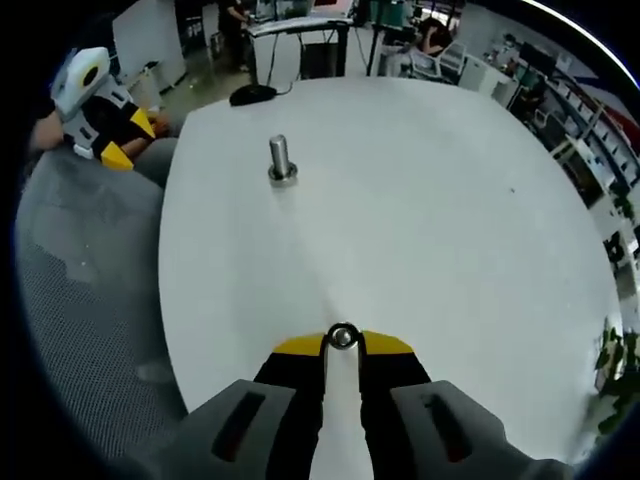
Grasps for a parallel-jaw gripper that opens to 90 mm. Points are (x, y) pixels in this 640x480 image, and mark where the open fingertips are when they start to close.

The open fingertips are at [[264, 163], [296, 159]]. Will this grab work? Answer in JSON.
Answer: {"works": true}

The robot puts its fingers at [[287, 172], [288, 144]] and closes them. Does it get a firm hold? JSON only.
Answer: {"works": true}

